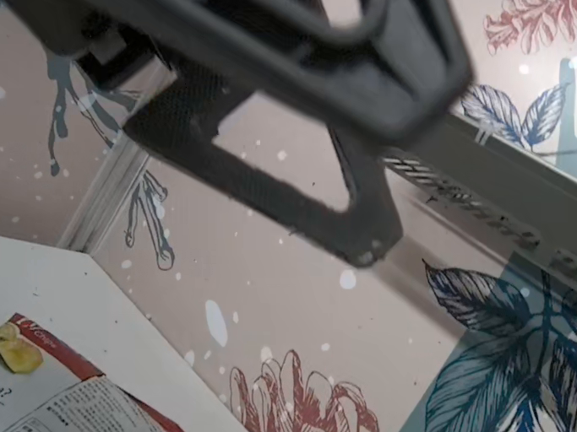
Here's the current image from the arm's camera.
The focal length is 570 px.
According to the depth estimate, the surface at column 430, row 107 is 2.8 inches from the camera.
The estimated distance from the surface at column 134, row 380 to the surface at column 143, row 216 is 12.6 inches.
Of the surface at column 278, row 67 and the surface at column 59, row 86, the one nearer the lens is the surface at column 278, row 67.
